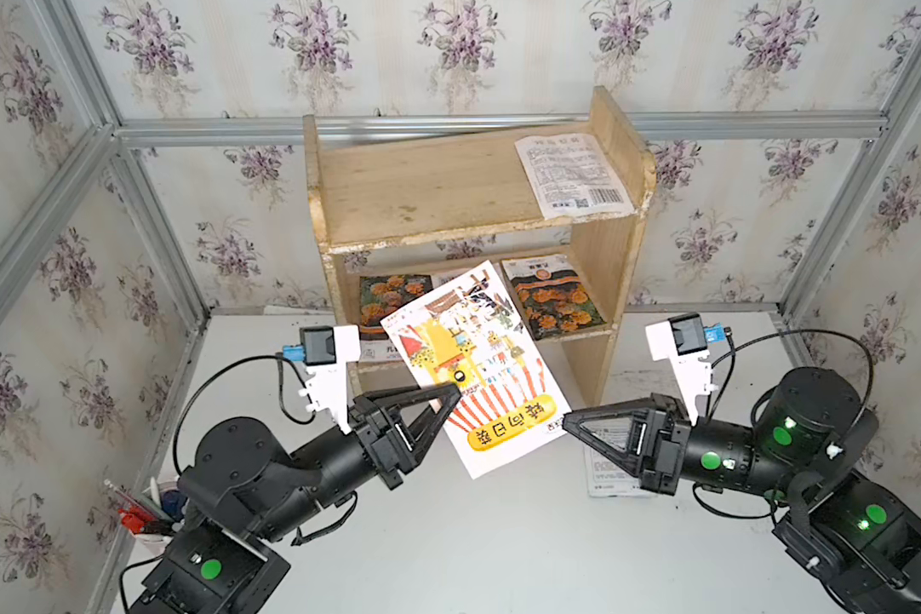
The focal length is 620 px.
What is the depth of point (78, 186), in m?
0.839
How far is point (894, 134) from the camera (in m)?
0.963
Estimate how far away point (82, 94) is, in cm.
88.9
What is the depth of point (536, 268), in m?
0.985
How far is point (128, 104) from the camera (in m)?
0.936
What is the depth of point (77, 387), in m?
0.908
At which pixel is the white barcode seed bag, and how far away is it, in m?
(565, 172), 0.782 m
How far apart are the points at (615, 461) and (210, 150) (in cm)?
84.2
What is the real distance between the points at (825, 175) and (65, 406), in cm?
124.7
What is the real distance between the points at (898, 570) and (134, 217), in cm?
114.3
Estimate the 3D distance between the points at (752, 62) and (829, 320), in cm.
51.1
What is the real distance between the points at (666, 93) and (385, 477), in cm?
77.1
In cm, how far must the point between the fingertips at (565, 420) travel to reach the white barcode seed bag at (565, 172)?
36.6
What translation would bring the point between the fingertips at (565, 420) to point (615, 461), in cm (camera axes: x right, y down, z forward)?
4.1, 3.5, -2.0
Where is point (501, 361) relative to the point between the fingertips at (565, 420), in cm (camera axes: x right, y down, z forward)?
-5.8, -5.3, -0.4
